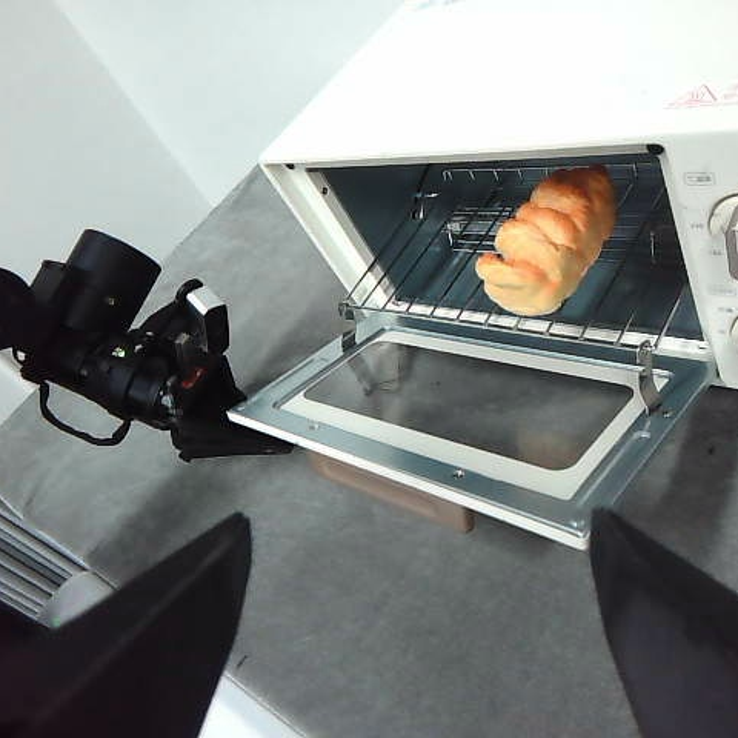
Input: would 0.33m of forward travel leave the gripper short of the oven at [737, 275]
Output: no
Input: Along the approach direction, how far is the bread at [552, 239] past the fingertips in m?
Output: Depth-wise, along the approach, the bread at [552, 239] lies in front of the fingers by 0.305m.
Input: which way to nudge the arm for the oven at [737, 275], left or right
Output: To bring the tool in line with the oven at [737, 275], nudge it right.
Input: Looking at the image, does the bread at [552, 239] sit to the right of the end effector?
Output: yes
